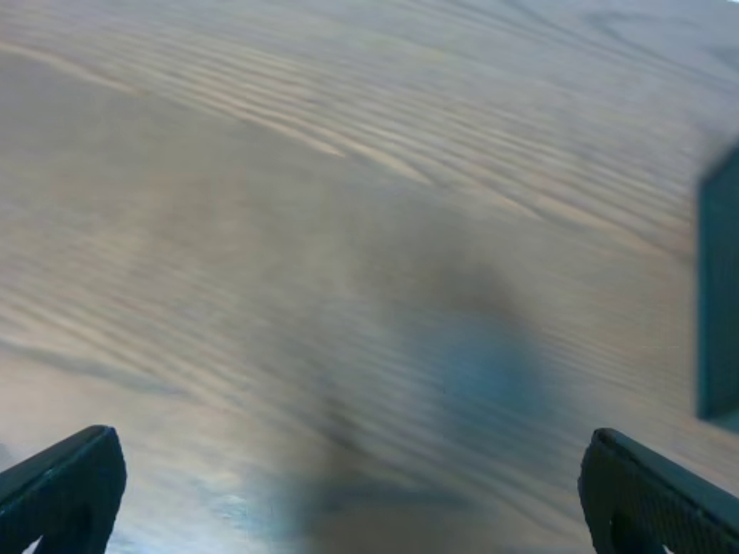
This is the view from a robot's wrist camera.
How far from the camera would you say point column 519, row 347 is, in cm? 27.7 centimetres
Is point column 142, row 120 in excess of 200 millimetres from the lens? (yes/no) yes
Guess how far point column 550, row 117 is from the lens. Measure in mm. 377 millimetres
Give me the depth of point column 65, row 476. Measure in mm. 75 millimetres
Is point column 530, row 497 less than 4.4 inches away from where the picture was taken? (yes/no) no
